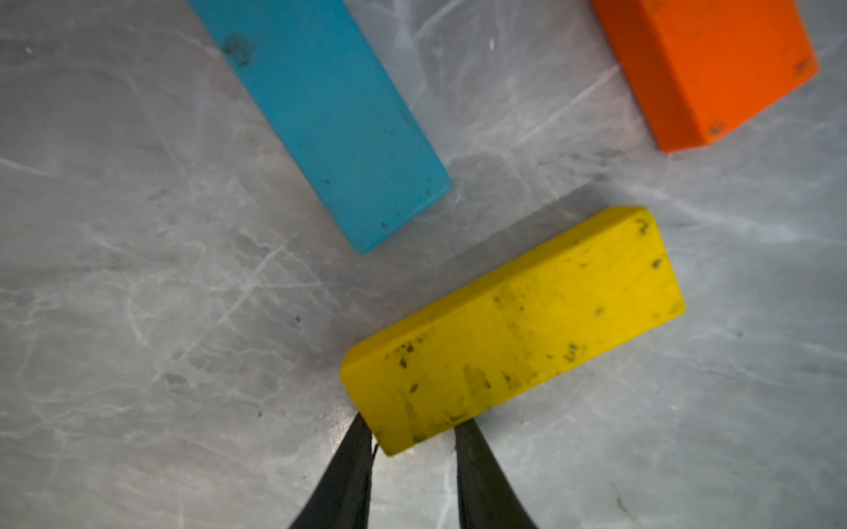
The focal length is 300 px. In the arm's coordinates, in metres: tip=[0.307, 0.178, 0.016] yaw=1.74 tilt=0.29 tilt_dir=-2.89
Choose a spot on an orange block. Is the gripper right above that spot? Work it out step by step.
Orange block: at (706, 68)
Where the gripper would land: (416, 428)
Error right in the image ≈ 0.067 m
Error up in the image ≈ 0.095 m
Image right, in the arm's axes = (cos(yaw), sin(yaw)) = (cos(1.74), sin(1.74)) = (-0.168, 0.986)
Image up, in the arm's axes = (-sin(yaw), cos(yaw)) = (-0.986, -0.168)
Move = error right · image right + error up · image up = 0.067 · (-0.168, 0.986) + 0.095 · (-0.986, -0.168) = (-0.105, 0.050) m
New position = tip + move = (0.307, 0.178) + (-0.105, 0.050) = (0.202, 0.228) m
Distance to move = √((-0.105)² + 0.050²) = 0.116 m
Lined up (within 0.02 m)? 0.116 ≥ 0.02, so no
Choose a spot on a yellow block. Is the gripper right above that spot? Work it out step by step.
Yellow block: at (513, 320)
Where the gripper would land: (416, 428)
Error right in the image ≈ 0.026 m
Error up in the image ≈ 0.037 m
Image right, in the arm's axes = (cos(yaw), sin(yaw)) = (cos(1.74), sin(1.74)) = (-0.168, 0.986)
Image up, in the arm's axes = (-sin(yaw), cos(yaw)) = (-0.986, -0.168)
Move = error right · image right + error up · image up = 0.026 · (-0.168, 0.986) + 0.037 · (-0.986, -0.168) = (-0.041, 0.019) m
New position = tip + move = (0.307, 0.178) + (-0.041, 0.019) = (0.266, 0.197) m
Distance to move = √((-0.041)² + 0.019²) = 0.045 m
Lined up (within 0.02 m)? 0.045 ≥ 0.02, so no
